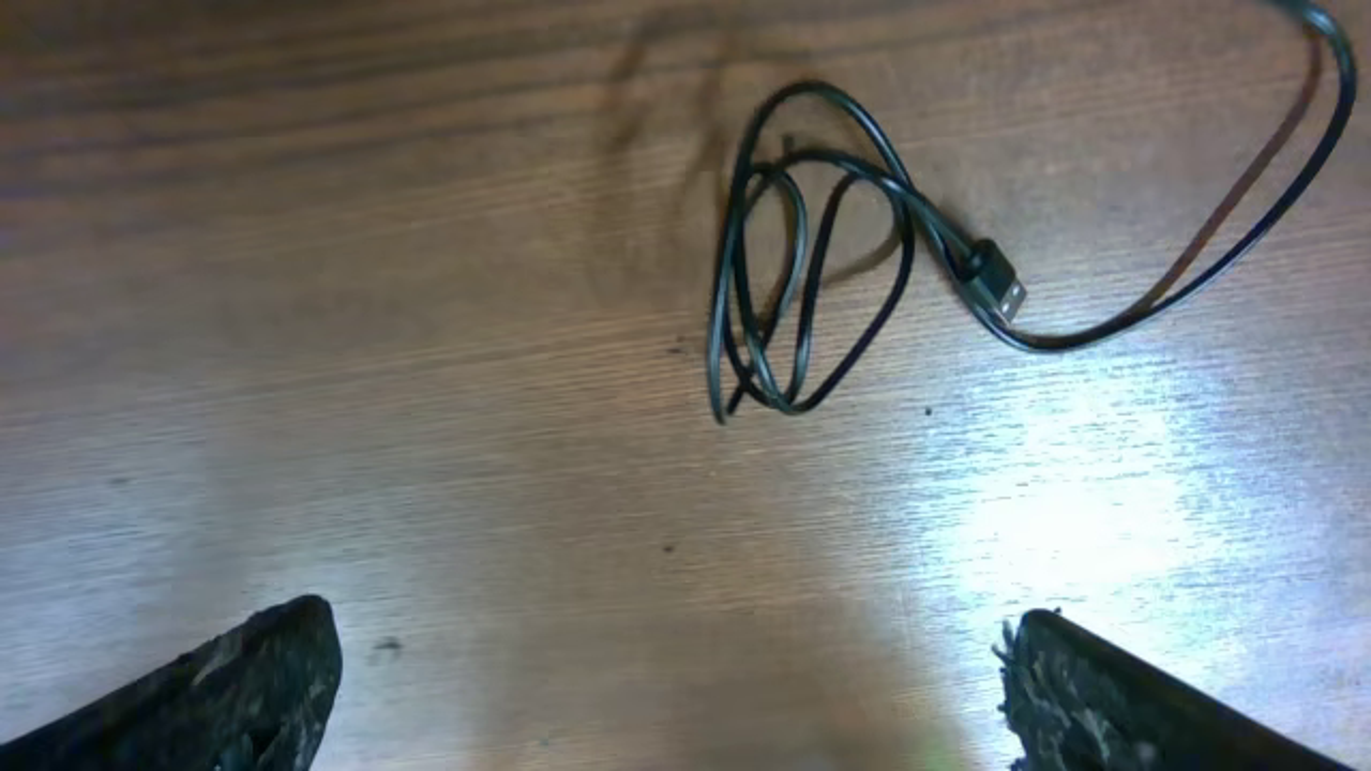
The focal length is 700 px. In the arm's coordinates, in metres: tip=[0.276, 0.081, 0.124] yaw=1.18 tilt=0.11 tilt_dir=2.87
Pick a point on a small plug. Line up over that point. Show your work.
Small plug: pixel (997, 292)
Going straight down, the gripper lands at: (687, 359)
Gap right in the picture ~ 0.090 m
Gap up in the picture ~ 0.025 m
Picture right, in the arm's axes = (cos(yaw), sin(yaw)) = (cos(1.18), sin(1.18)) = (0.381, 0.925)
Picture up, in the arm's axes = (-sin(yaw), cos(yaw)) = (-0.925, 0.381)
Move = gap right * picture right + gap up * picture up = 0.090 * (0.381, 0.925) + 0.025 * (-0.925, 0.381) = (0.011, 0.093) m
New position = tip + move = (0.276, 0.081) + (0.011, 0.093) = (0.287, 0.174) m
Length of the move = sqrt(0.011**2 + 0.093**2) = 0.094 m
Lined up already (within 0.02 m)? 0.094 >= 0.02, so no
